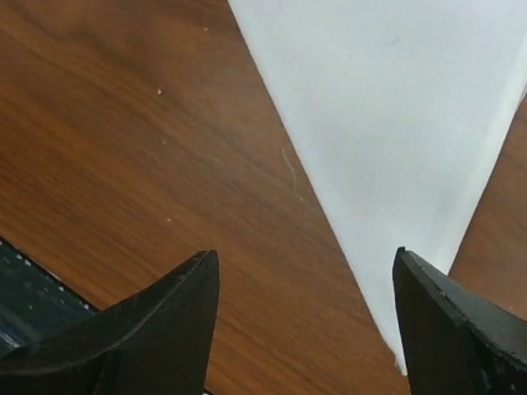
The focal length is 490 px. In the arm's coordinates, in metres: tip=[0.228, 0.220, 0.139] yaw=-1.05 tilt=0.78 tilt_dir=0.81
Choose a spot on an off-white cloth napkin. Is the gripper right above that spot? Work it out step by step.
Off-white cloth napkin: pixel (400, 19)
Spot straight below the gripper: (368, 204)
Error right in the picture ≈ 0.015 m
Error up in the picture ≈ 0.095 m
Picture right, in the arm's axes = (cos(yaw), sin(yaw)) = (cos(-1.05), sin(-1.05)) = (0.498, -0.867)
Picture up, in the arm's axes = (-sin(yaw), cos(yaw)) = (0.867, 0.498)
Move = error right × picture right + error up × picture up = 0.015 × (0.498, -0.867) + 0.095 × (0.867, 0.498) = (0.090, 0.034) m
Goal = tip + move = (0.228, 0.220) + (0.090, 0.034) = (0.318, 0.254) m
Length of the move = √(0.090² + 0.034²) = 0.096 m
Lined up (within 0.02 m)? 0.096 ≥ 0.02, so no
